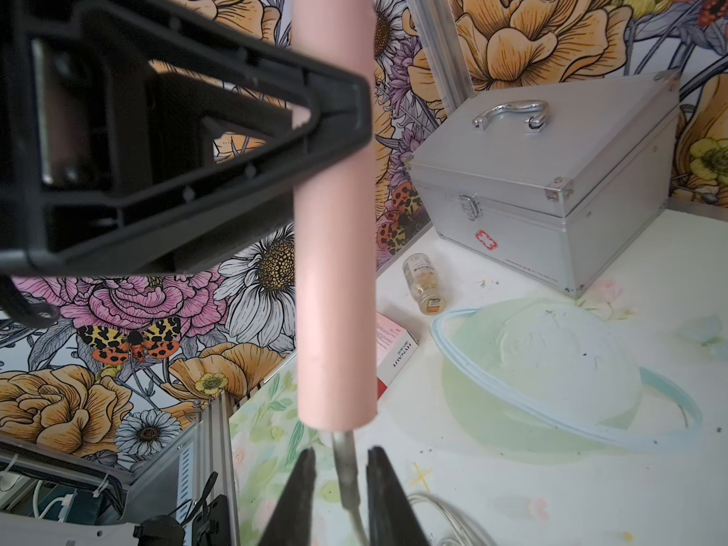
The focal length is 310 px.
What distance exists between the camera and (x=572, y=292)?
1.278 ft

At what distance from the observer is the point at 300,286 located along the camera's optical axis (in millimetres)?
86

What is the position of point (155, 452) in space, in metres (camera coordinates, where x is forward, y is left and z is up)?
(0.601, 0.443, -0.354)

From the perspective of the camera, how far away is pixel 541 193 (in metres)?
0.318

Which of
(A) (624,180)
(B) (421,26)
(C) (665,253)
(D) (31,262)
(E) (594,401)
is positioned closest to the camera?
(D) (31,262)

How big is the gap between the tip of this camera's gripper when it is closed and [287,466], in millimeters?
431

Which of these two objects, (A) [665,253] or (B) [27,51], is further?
(A) [665,253]

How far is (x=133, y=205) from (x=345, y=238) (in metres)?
0.049

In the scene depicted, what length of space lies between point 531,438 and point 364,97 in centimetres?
36.4

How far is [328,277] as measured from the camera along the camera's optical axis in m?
0.082

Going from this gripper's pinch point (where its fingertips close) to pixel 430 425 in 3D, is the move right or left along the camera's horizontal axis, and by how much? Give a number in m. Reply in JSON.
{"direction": "right", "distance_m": 0.089}

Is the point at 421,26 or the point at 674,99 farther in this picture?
the point at 421,26

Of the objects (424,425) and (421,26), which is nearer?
(424,425)

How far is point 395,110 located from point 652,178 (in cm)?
37.3

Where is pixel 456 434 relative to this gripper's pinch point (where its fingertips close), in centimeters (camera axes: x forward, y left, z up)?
(27.0, -11.4, -12.3)

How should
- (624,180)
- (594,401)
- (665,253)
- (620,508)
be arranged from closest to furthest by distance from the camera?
(620,508) → (594,401) → (624,180) → (665,253)

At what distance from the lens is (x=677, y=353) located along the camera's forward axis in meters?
0.315

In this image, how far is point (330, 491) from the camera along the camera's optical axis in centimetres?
39.2

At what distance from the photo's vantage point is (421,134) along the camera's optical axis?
1.980 feet

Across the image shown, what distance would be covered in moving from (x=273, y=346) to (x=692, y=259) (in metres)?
0.637

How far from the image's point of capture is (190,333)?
0.544 metres

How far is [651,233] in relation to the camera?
1.310 feet

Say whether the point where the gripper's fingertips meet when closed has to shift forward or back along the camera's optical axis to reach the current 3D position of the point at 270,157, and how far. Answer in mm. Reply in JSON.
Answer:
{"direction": "back", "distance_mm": 18}

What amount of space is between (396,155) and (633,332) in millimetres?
431

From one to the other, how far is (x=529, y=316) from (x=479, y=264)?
113 millimetres

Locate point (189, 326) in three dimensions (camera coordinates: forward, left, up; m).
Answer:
(0.539, 0.324, -0.092)

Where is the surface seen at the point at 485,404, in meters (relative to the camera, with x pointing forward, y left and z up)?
(0.368, -0.141, -0.146)
